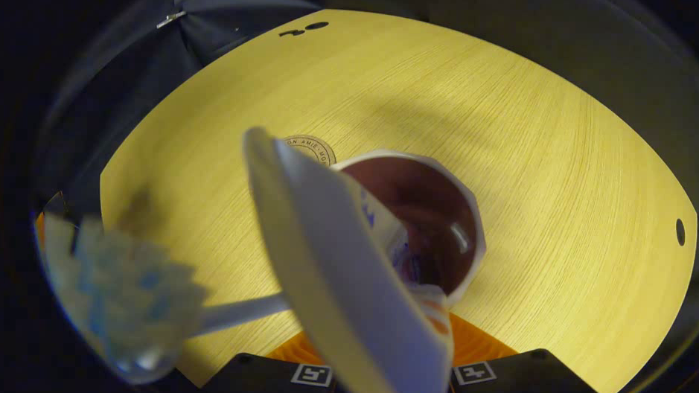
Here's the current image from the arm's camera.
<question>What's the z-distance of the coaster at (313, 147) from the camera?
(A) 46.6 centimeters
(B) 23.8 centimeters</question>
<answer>(B)</answer>
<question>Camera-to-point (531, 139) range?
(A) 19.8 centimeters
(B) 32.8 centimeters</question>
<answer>(A)</answer>
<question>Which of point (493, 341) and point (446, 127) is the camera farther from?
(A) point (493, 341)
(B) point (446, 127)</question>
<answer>(B)</answer>
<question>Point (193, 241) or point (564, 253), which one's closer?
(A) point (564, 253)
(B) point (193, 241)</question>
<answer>(A)</answer>
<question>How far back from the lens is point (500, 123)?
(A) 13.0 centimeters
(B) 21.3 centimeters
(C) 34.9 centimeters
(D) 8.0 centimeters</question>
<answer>(B)</answer>
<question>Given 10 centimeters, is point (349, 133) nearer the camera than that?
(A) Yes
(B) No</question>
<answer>(B)</answer>
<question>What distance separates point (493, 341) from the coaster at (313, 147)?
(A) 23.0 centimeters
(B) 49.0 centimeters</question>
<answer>(A)</answer>
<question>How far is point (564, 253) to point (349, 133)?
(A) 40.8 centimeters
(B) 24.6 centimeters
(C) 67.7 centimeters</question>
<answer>(B)</answer>
